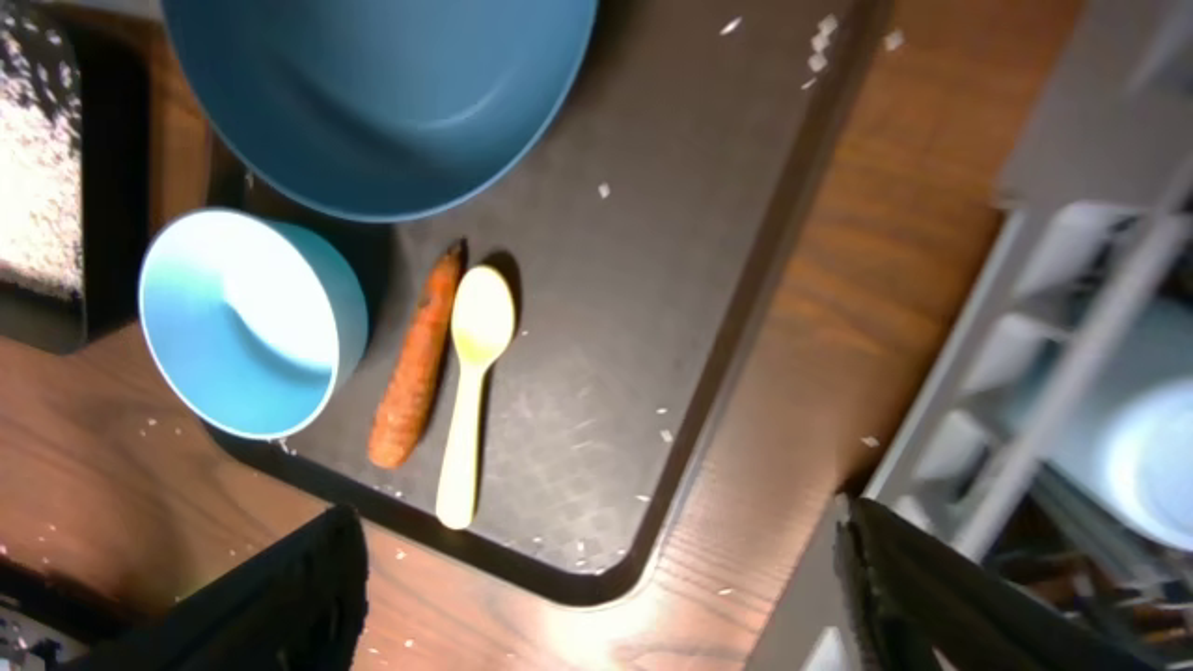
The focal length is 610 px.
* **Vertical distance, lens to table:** 29.4 centimetres
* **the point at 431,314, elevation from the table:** 1.9 centimetres
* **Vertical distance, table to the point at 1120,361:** 9.0 centimetres
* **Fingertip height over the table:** 21.5 centimetres
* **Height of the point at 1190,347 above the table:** 9.2 centimetres
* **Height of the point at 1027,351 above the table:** 6.4 centimetres
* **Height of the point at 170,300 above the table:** 4.0 centimetres
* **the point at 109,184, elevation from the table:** 2.5 centimetres
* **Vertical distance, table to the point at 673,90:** 0.0 centimetres
